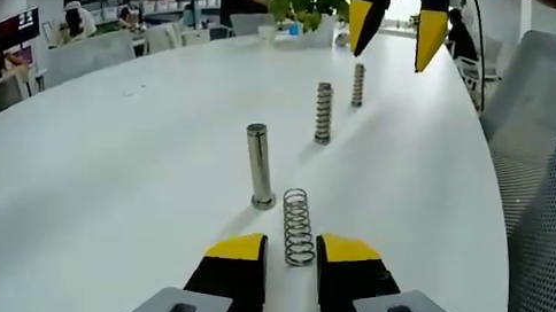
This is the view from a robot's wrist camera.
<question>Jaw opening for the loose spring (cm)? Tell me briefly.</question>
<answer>About 1.7 cm across.</answer>
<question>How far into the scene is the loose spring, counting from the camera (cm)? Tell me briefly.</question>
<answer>The depth is 14.3 cm.</answer>
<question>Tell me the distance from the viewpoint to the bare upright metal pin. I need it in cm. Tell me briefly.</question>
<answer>Maybe 14.3 cm.</answer>
